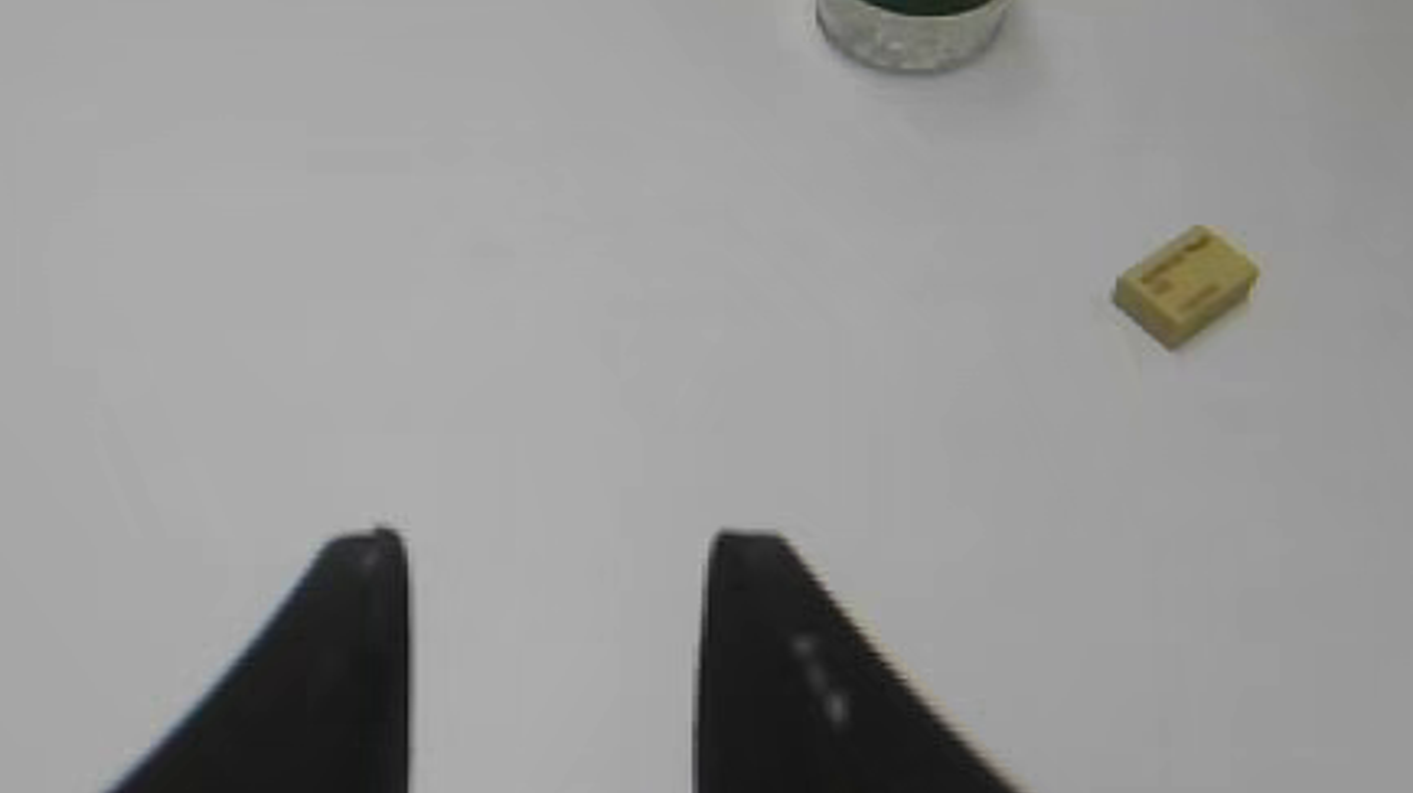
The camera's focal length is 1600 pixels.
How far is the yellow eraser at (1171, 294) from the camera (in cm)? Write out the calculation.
True size ~ 3.4 cm
Edges: (1137, 320), (1234, 249)
Size in the image = sqrt((1234 - 1137)**2 + (320 - 249)**2) = 120 px
Depth = focal length * true size / size in the image = 1600 * 3.4 / 120 = 45.3 cm
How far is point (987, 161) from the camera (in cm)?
47.5
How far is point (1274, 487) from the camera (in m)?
0.399
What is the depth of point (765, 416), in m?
0.416
